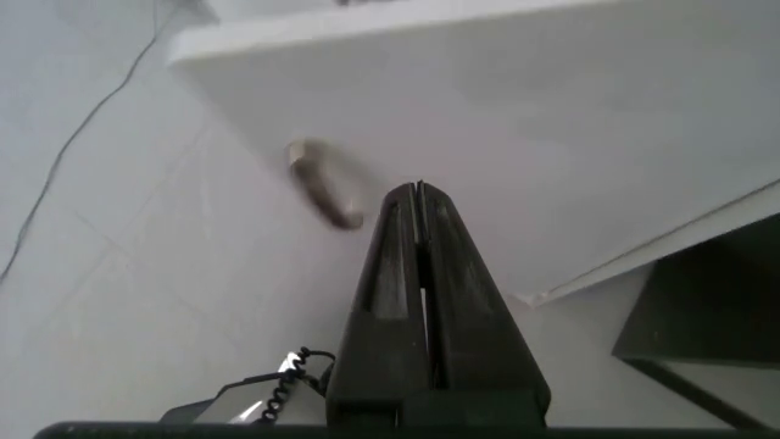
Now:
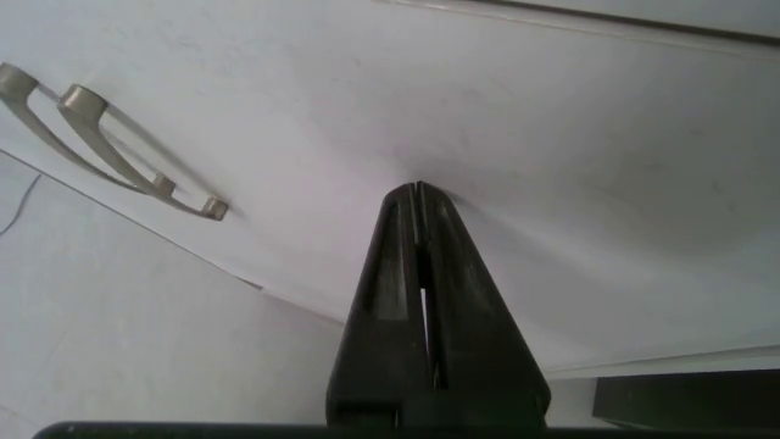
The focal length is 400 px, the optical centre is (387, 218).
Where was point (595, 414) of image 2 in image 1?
[614, 352]
